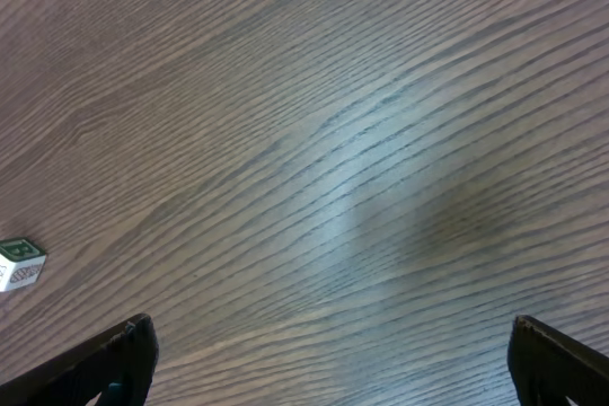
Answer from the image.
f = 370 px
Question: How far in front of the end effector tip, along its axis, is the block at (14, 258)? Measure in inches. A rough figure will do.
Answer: Approximately 7in.

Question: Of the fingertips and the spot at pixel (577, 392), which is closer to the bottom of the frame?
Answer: The spot at pixel (577, 392) is closer to the bottom edge than the fingertips.

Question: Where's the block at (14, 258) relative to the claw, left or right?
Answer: Left, no doubt.

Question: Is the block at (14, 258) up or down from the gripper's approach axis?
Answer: It's down.

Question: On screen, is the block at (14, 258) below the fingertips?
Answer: No.

